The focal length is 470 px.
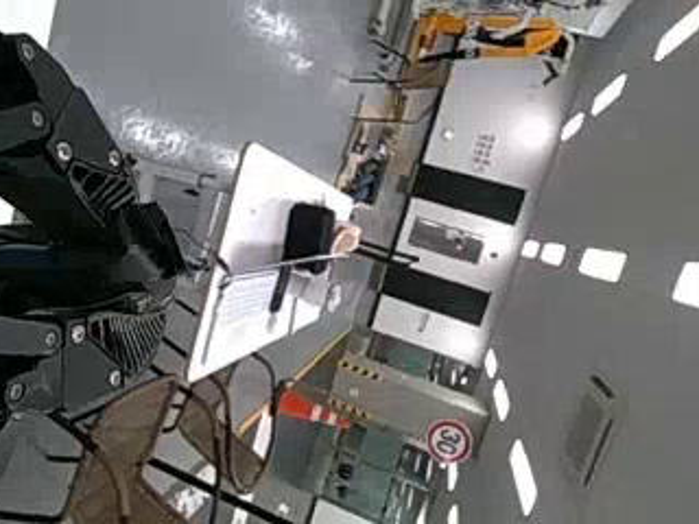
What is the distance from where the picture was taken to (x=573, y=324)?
17.096 ft

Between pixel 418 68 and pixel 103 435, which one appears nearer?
pixel 103 435

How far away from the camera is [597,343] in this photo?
14.311ft

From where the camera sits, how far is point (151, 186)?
1260mm

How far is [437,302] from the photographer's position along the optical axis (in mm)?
9793

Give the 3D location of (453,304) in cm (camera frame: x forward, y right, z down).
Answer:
(973.3, 209.0, 86.4)

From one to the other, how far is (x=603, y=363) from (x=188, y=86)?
387.3 centimetres

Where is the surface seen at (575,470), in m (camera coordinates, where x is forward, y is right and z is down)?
(3.809, 1.778, 1.649)

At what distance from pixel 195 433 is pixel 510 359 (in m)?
6.516

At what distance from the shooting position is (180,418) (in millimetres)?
1824

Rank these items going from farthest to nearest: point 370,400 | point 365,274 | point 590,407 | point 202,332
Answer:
point 365,274, point 370,400, point 590,407, point 202,332

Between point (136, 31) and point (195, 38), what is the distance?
1.165ft

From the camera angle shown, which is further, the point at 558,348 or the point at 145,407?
the point at 558,348

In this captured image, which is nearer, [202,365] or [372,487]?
[202,365]

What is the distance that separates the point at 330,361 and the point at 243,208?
7.048 meters

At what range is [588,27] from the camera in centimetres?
682.0

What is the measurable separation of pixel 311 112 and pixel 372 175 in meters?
2.266

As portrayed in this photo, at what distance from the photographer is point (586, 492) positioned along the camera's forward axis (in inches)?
140.32

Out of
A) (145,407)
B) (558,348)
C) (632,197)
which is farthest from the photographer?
(558,348)

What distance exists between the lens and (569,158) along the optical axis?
8119 mm

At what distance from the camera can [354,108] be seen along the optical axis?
4357 millimetres

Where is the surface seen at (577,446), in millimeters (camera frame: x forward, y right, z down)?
(3926, 1849, 1503)

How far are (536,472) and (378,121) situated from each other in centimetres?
385.0
